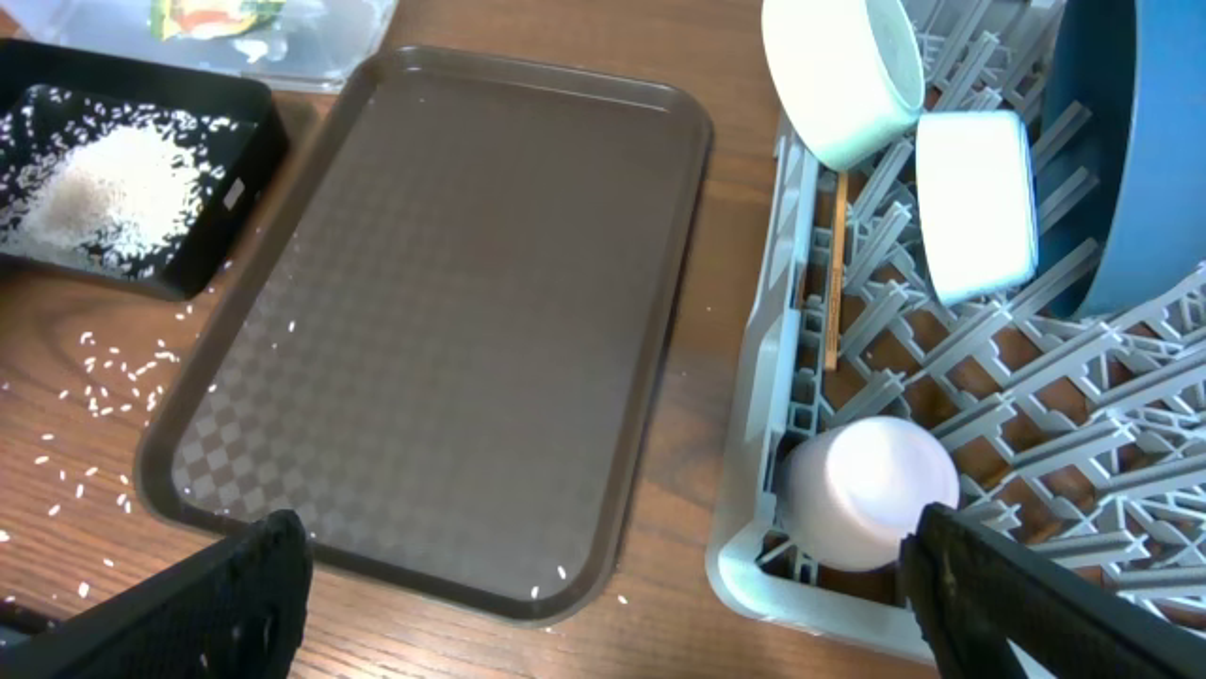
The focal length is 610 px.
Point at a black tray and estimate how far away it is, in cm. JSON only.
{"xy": [411, 395], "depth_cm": 39.5}
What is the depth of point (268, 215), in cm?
45.9
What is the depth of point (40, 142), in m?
0.49
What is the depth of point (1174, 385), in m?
0.35
